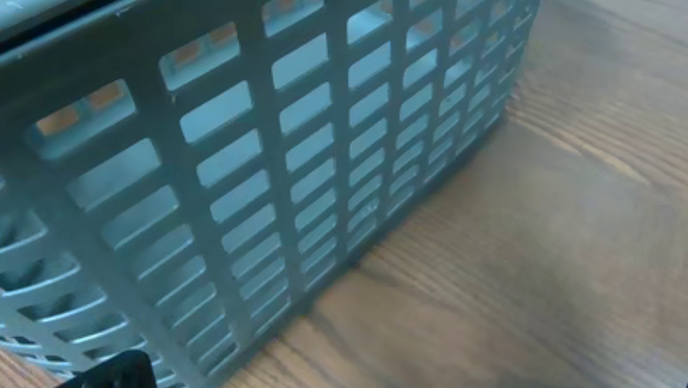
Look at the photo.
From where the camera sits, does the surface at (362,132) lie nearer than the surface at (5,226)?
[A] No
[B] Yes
[A]
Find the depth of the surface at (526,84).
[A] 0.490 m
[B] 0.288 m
[A]
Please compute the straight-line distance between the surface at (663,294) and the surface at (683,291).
0.016 m.
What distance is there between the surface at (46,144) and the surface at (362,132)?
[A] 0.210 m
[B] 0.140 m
[B]
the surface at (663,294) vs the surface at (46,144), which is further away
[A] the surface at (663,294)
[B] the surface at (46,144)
[A]
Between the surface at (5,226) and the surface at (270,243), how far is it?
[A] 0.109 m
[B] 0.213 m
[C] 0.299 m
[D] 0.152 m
[D]
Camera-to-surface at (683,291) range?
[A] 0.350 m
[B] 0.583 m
[A]
